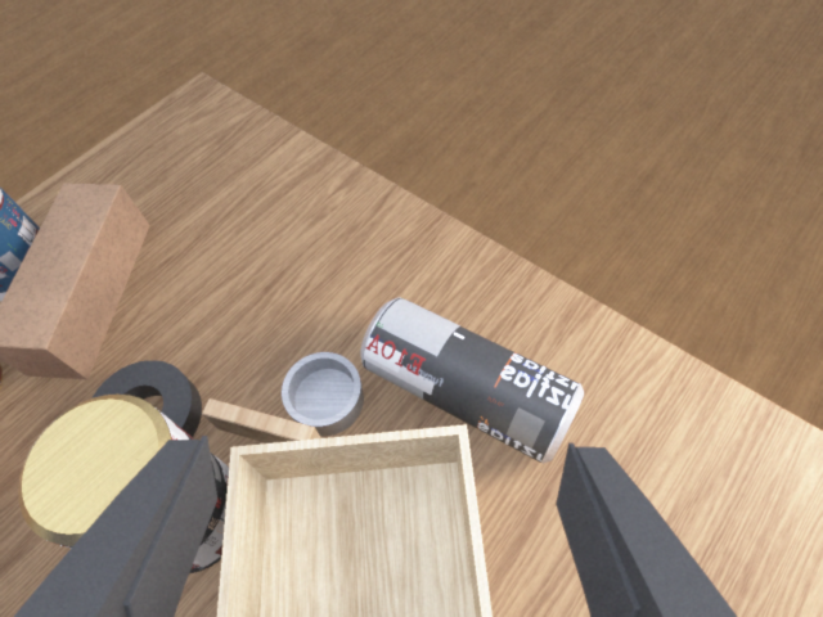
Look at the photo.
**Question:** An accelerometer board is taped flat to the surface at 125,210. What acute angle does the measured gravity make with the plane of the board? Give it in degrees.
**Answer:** 0

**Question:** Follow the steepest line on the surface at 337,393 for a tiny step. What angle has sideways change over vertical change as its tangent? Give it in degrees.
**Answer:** 90

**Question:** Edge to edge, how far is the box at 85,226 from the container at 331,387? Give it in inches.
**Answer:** 5.8

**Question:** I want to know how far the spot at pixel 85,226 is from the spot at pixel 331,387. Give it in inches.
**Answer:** 8.4

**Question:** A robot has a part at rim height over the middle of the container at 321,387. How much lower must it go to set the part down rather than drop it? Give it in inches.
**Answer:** 0.7

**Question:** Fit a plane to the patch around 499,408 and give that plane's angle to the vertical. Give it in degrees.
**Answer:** 50

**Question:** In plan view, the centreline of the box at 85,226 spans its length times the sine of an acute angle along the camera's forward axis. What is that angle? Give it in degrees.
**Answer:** 85

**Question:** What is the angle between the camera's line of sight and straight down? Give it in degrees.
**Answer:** 31

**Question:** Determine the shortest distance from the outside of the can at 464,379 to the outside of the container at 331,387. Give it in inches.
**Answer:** 0.2

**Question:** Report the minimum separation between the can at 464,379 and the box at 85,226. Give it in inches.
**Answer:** 7.7

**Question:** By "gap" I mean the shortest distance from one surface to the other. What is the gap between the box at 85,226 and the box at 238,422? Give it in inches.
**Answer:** 4.2

